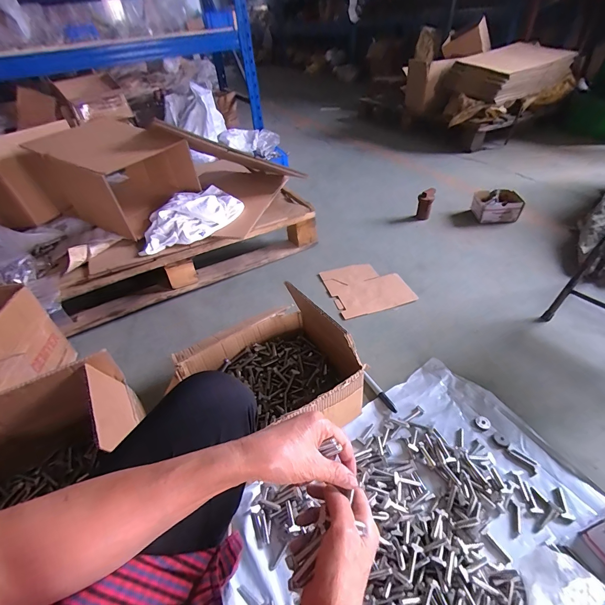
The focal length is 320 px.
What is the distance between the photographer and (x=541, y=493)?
612 millimetres

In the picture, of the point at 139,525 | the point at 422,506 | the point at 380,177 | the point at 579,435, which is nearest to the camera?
the point at 139,525

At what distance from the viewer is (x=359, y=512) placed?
319mm

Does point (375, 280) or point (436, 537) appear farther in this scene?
point (375, 280)

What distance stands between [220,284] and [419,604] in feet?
3.33

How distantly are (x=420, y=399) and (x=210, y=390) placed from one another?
1.926ft

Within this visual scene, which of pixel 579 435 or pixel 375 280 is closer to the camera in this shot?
pixel 579 435

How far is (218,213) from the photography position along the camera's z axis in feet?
3.69

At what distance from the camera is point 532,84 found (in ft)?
6.54

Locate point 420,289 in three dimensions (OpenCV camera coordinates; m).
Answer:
(0.407, -0.044, 1.110)

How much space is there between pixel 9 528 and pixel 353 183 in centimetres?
180.1

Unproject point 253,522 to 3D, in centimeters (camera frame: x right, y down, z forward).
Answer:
(-9.2, 41.2, 60.3)

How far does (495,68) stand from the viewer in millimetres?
2095

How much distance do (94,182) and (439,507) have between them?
117.0cm

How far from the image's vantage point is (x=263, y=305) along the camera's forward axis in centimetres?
108.7

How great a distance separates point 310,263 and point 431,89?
1.89 m

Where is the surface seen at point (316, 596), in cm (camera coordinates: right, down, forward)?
(1.1, 23.3, 25.6)

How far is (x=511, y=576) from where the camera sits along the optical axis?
1.696 ft

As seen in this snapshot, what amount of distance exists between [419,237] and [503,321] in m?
0.55

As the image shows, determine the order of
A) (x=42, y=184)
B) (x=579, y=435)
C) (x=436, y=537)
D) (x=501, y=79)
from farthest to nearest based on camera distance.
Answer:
(x=501, y=79), (x=42, y=184), (x=579, y=435), (x=436, y=537)

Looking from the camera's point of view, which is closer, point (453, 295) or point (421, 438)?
point (421, 438)

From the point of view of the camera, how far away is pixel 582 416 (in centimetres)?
72.3

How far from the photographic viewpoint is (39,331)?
2.673 feet
